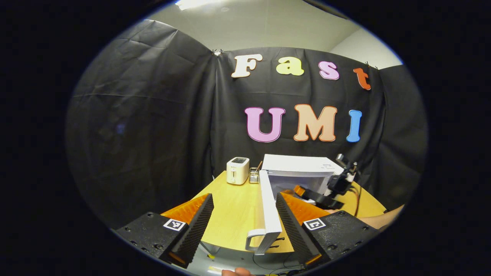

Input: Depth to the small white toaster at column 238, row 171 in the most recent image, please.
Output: 770 mm
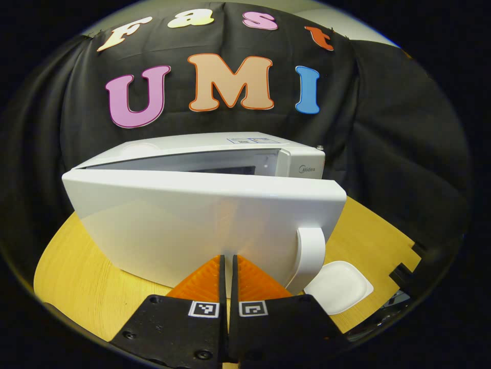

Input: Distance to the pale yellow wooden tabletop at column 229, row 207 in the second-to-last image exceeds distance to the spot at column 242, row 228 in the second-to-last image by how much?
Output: 148 mm
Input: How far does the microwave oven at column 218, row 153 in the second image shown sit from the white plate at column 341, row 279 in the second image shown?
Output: 370 mm
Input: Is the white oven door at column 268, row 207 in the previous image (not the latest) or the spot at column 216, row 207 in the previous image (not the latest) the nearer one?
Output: the white oven door at column 268, row 207 in the previous image (not the latest)
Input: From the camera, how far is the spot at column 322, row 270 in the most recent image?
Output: 279 mm
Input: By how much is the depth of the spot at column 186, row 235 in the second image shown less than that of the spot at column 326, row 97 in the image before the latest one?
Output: 661 mm
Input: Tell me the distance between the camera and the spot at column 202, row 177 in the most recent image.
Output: 128 mm
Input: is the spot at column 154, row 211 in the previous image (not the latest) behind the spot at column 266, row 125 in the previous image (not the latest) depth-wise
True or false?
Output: false
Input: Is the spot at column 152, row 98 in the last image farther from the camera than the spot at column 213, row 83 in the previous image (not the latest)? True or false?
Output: false
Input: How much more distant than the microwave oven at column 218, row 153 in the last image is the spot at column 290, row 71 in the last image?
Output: 358 mm
